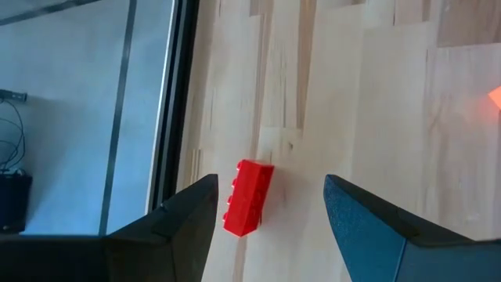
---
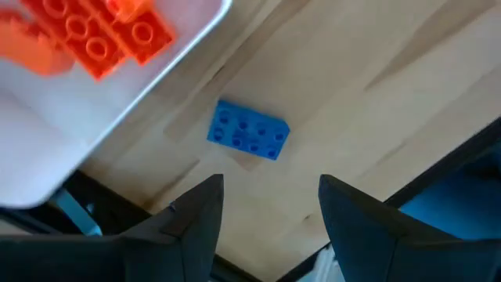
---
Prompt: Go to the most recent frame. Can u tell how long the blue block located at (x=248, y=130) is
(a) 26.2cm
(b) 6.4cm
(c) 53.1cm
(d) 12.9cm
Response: (b)

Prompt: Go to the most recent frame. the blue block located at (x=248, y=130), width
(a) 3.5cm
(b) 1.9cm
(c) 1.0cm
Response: (a)

